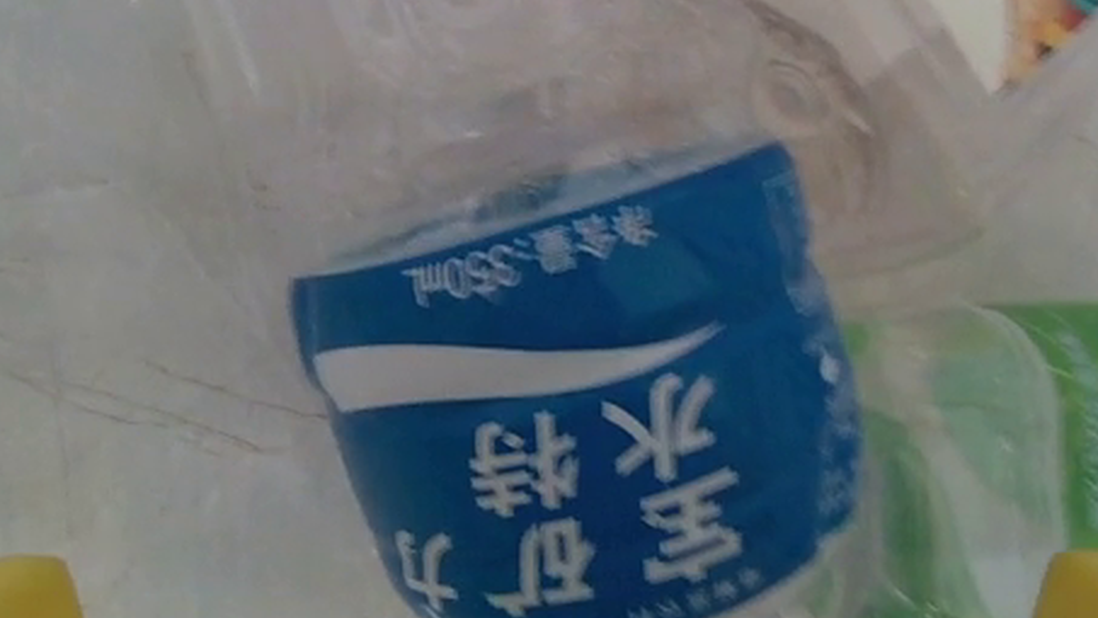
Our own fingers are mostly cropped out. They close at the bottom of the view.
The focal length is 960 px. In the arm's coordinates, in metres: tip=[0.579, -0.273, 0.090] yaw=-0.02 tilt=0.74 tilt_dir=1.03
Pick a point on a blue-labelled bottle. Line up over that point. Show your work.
Blue-labelled bottle: at (587, 485)
Going straight down, the gripper lands at: (528, 593)
Error right in the picture ≈ 0.004 m
Error up in the picture ≈ 0.011 m
Picture right, in the arm's axes = (cos(yaw), sin(yaw)) = (cos(-0.02), sin(-0.02)) = (1.000, -0.020)
Picture up, in the arm's axes = (-sin(yaw), cos(yaw)) = (0.020, 1.000)
Move = error right * picture right + error up * picture up = 0.004 * (1.000, -0.020) + 0.011 * (0.020, 1.000) = (0.004, 0.011) m
New position = tip + move = (0.579, -0.273) + (0.004, 0.011) = (0.583, -0.262) m
Length of the move = sqrt(0.004^2 + 0.011^2) = 0.012 m
Already lined up (within 0.02 m)? 0.012 < 0.02, so yes
